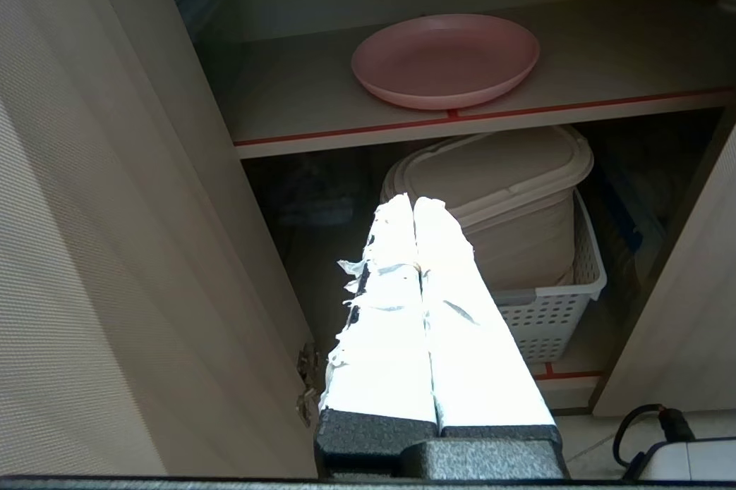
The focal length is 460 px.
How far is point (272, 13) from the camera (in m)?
0.624
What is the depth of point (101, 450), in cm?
25.0
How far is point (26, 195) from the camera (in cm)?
20.6
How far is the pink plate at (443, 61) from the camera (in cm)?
48.2
